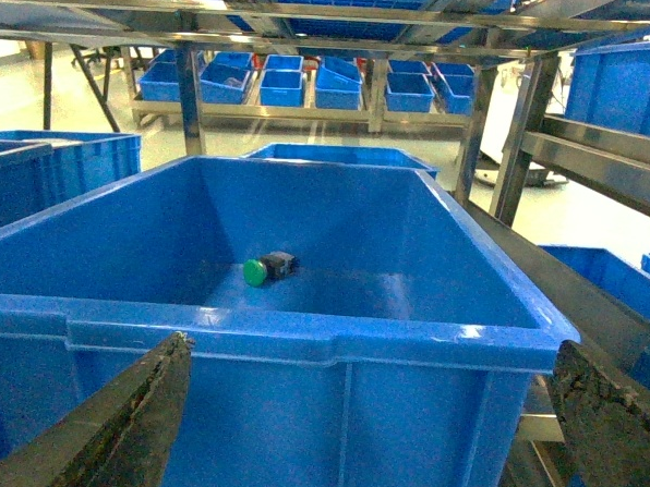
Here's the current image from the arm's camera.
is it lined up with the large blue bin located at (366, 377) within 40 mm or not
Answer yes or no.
No

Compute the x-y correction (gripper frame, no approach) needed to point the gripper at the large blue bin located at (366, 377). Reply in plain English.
The sideways and vertical offset from the gripper's axis to the large blue bin located at (366, 377) is 8 mm to the right and 87 mm down.

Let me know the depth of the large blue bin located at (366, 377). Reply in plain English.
The camera's distance to the large blue bin located at (366, 377) comes out to 210 mm.

